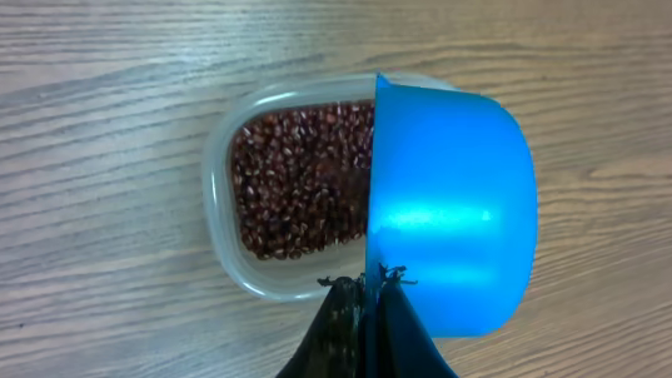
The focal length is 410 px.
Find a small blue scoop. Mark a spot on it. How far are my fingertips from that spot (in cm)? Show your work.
Where the fingertips would meet: pixel (376, 299), depth ≈ 9.5 cm
Small blue scoop: pixel (453, 228), depth ≈ 10.1 cm
Forward = object depth - fingertip depth = 10.1 - 9.5 = 0.6 cm
Right of the fingertips ≈ 1.9 cm
Down from the fingertips ≈ -1.6 cm
Total distance = √(forward² + right² + down²) = √(0.6² + 1.9² + (-1.6)²) = 2.6 cm
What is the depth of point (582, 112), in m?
0.370
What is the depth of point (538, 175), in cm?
36.0
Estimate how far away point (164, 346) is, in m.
0.267
